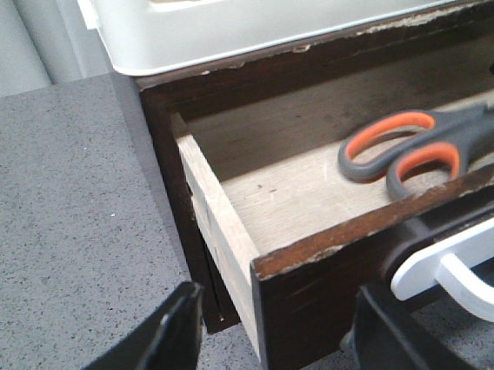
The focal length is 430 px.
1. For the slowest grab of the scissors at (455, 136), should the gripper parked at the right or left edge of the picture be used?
Left
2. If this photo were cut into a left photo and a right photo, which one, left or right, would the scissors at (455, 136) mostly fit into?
Right
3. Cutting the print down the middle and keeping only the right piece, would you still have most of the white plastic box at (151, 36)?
No
